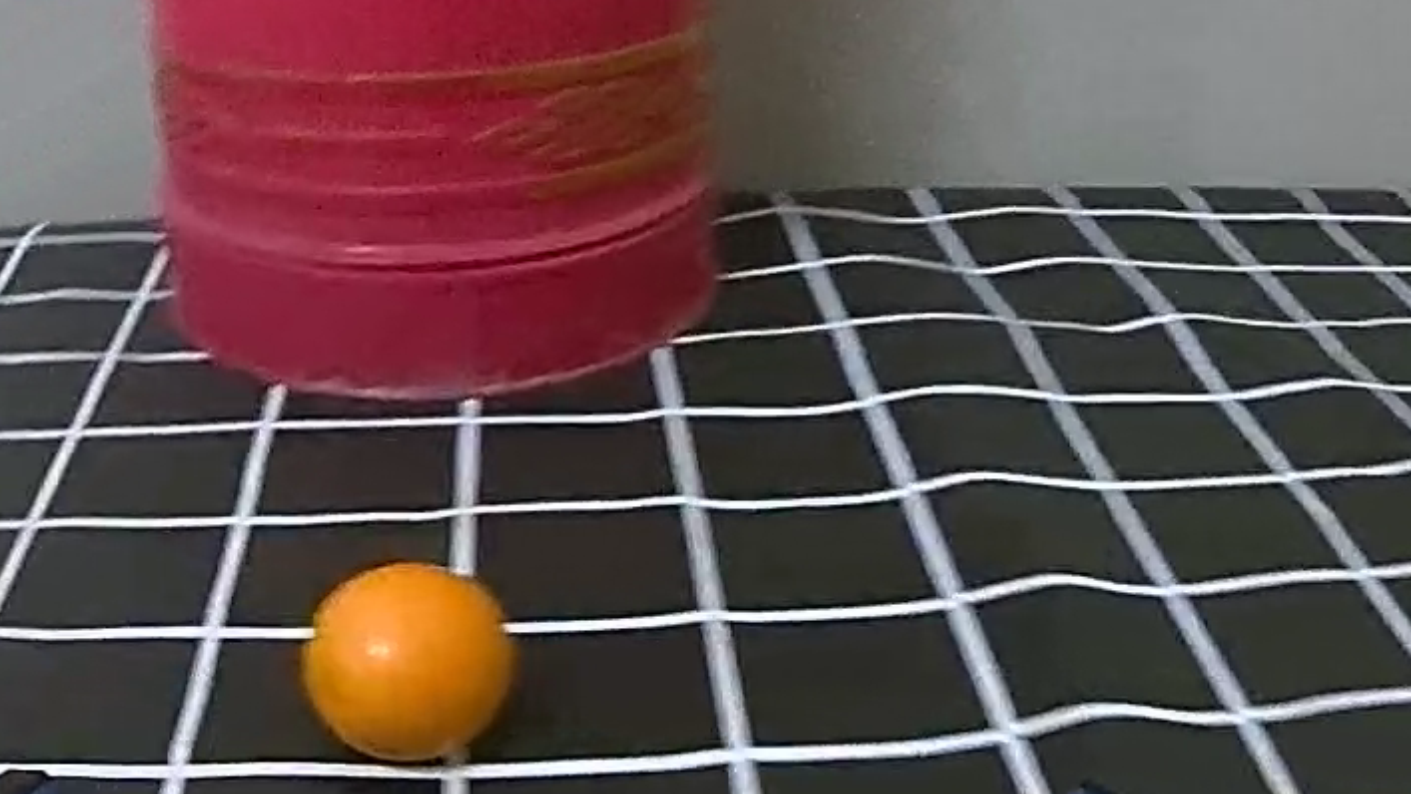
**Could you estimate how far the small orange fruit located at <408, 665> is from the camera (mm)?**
Close to 229 mm.

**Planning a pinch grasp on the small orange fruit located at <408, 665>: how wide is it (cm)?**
The small orange fruit located at <408, 665>: about 3.3 cm.

